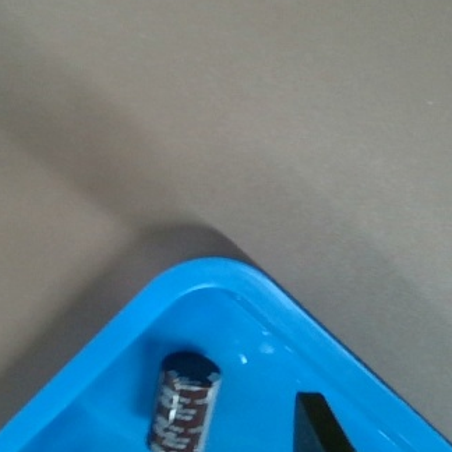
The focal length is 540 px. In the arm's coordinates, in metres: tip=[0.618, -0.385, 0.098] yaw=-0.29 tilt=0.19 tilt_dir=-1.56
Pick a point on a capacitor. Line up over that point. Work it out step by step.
Capacitor: pixel (189, 405)
Going straight down, the gripper lands at: (135, 315)
Gap right in the picture ≈ 0.023 m
Gap up in the picture ≈ -0.046 m
Picture right, in the arm's axes = (cos(yaw), sin(yaw)) = (cos(-0.29), sin(-0.29)) = (0.958, -0.286)
Picture up, in the arm's axes = (-sin(yaw), cos(yaw)) = (0.286, 0.958)
Move = gap right × picture right + gap up × picture up = 0.023 × (0.958, -0.286) + (-0.046) × (0.286, 0.958) = (0.009, -0.051) m
Target = tip + move = (0.618, -0.385) + (0.009, -0.051) = (0.627, -0.436) m
Distance to move = √(0.009² + (-0.051)²) = 0.052 m
Lined up to begin with (within 0.02 m)? 0.052 ≥ 0.02, so no
